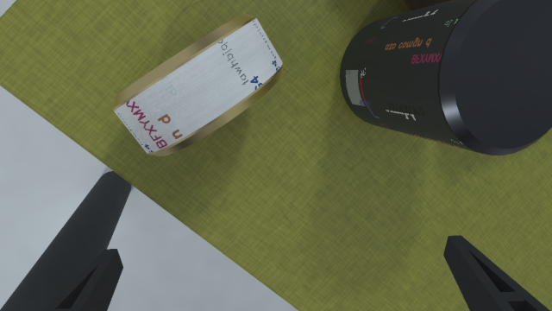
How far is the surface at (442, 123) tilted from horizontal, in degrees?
89°.

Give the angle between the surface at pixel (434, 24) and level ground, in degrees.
90°.

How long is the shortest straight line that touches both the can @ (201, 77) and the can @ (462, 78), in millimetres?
52 millimeters.

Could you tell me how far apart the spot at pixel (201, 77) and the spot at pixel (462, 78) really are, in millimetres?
108 millimeters.

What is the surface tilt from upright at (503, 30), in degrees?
90°.

